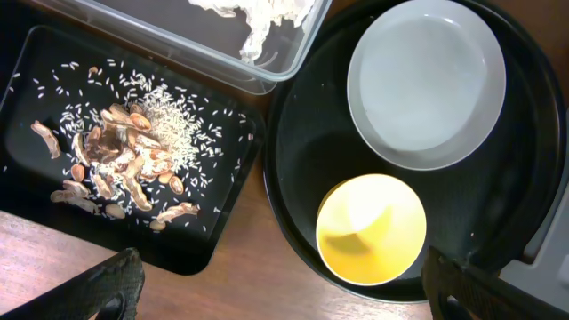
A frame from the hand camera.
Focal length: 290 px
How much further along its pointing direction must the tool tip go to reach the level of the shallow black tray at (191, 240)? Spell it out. eighteen centimetres
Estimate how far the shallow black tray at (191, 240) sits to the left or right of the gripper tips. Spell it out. eleven centimetres to the left
